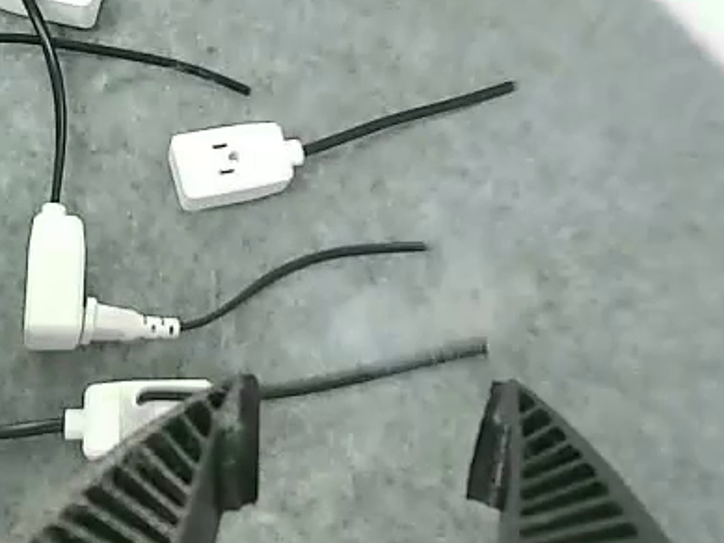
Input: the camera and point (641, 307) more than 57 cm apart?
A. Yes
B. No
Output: B
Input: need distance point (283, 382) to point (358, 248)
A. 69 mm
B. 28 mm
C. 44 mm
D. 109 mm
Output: A
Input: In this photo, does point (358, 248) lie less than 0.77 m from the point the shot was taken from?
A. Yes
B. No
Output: A
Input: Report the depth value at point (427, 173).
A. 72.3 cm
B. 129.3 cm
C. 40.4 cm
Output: C
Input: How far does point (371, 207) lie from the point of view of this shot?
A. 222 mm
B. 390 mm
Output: B
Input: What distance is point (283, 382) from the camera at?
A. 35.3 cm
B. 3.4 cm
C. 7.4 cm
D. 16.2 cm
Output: A
